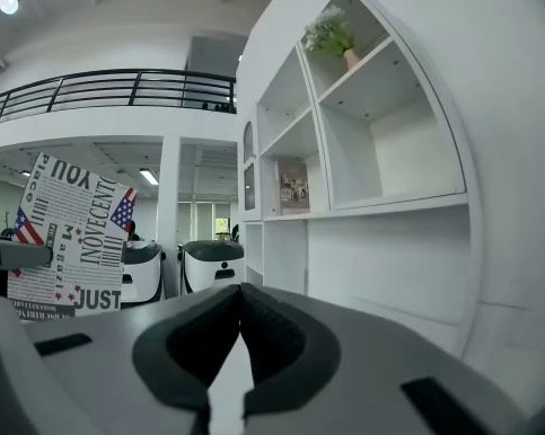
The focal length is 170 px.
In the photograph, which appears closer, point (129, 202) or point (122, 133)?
point (129, 202)

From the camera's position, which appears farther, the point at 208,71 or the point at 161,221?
the point at 208,71

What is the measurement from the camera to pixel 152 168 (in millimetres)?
2688

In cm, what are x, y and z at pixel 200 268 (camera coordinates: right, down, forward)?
(-53.3, 39.9, 119.1)

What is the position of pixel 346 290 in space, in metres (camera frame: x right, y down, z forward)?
(0.302, 0.290, 0.654)

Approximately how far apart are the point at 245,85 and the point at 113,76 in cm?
222.9

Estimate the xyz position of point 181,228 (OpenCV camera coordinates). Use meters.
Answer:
(-3.315, 0.443, 5.650)

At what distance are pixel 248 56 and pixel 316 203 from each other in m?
2.09

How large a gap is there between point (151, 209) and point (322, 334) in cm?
647.3

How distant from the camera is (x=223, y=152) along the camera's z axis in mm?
2536

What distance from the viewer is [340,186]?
1.387 ft

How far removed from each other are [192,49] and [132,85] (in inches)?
58.91

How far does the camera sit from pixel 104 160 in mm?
2098

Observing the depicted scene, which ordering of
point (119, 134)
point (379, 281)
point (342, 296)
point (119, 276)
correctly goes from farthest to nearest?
point (119, 134)
point (342, 296)
point (379, 281)
point (119, 276)

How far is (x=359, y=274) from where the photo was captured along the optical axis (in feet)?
2.00

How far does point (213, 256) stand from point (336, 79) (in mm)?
1276

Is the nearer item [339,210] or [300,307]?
[300,307]

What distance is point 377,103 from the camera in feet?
1.34

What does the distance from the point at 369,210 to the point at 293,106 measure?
2.521ft

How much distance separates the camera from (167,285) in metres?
1.60

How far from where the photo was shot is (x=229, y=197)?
6.36 metres

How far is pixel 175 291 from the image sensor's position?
1638mm

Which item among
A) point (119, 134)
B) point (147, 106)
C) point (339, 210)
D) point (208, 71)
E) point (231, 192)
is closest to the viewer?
point (339, 210)
